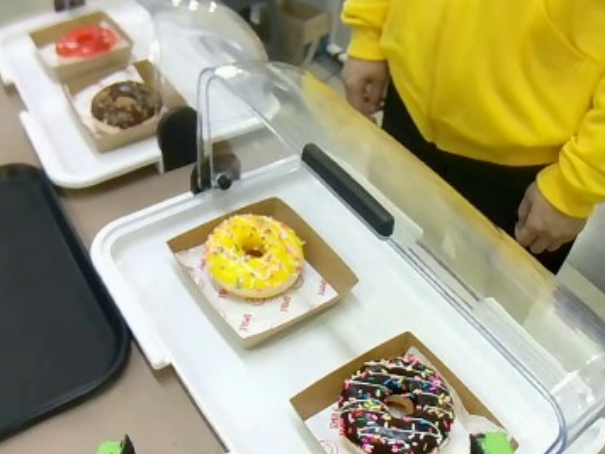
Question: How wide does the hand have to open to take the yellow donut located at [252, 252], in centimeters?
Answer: 9.1 centimeters

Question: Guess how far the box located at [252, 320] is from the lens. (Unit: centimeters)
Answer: 55.4 centimeters

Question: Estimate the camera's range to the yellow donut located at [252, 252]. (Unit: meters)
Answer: 0.586 meters

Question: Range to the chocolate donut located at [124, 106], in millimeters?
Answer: 733 millimeters

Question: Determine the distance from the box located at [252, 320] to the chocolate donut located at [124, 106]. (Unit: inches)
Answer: 14.3 inches

